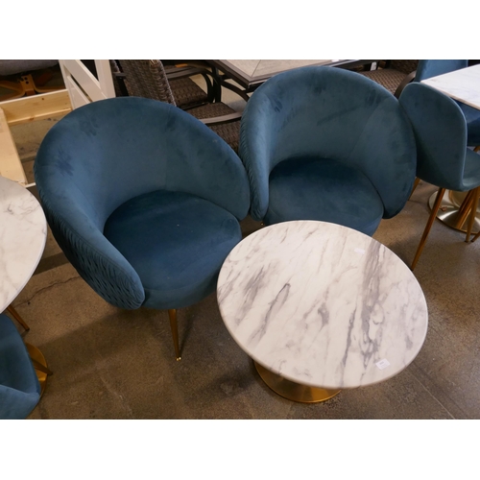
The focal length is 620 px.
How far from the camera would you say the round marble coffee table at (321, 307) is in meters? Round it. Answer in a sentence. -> I'd estimate 2.0 meters.
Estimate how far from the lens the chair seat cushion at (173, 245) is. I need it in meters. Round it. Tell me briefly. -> Around 2.2 meters.
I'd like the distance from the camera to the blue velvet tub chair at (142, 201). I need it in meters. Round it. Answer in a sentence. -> It's 2.4 meters away.
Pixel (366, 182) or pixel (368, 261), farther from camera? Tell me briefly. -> Farther: pixel (366, 182)
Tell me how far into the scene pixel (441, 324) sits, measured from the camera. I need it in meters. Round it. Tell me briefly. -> Close to 2.6 meters.
